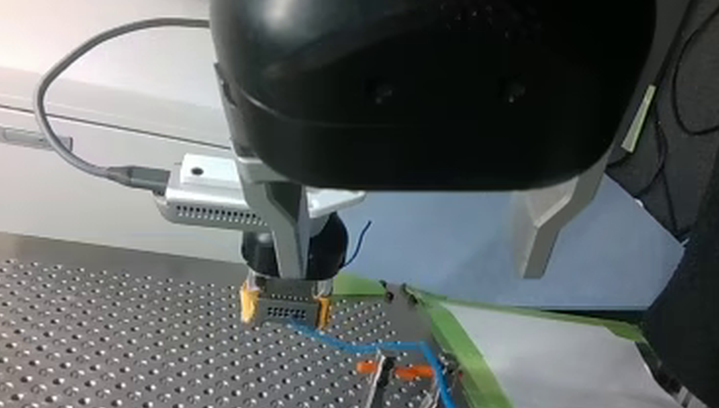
the held connector near column 283, row 310 observed depth (centimeters) ... 42.6
pixel column 351, row 273 depth (centimeters) ... 69.7
estimated depth of pixel column 414, row 340 (centimeters) ... 59.2
